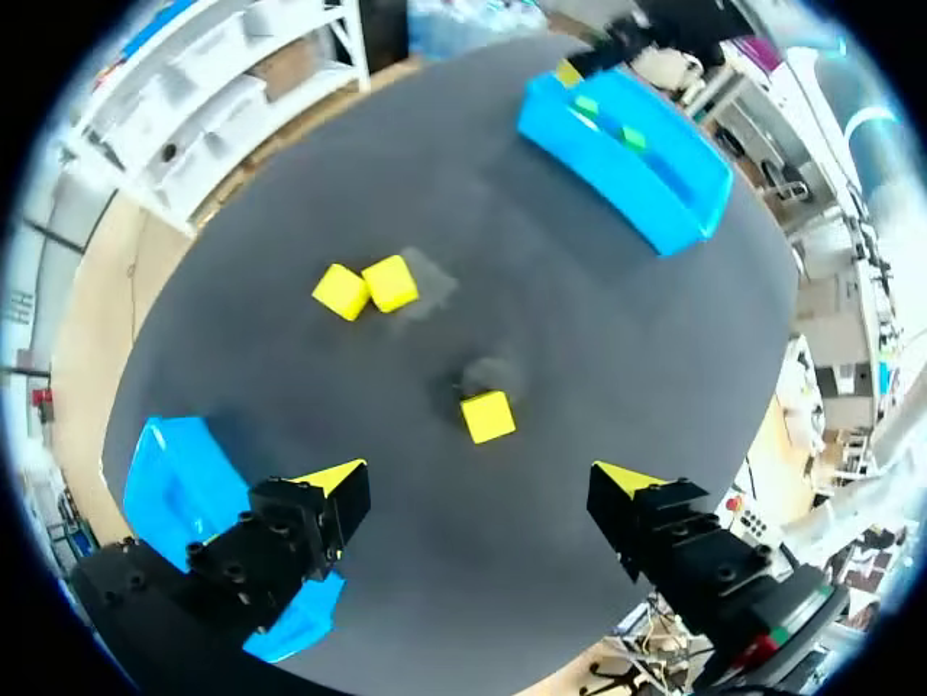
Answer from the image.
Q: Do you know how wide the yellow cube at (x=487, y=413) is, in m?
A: 0.030m
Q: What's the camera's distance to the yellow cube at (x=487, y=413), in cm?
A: 21.0cm
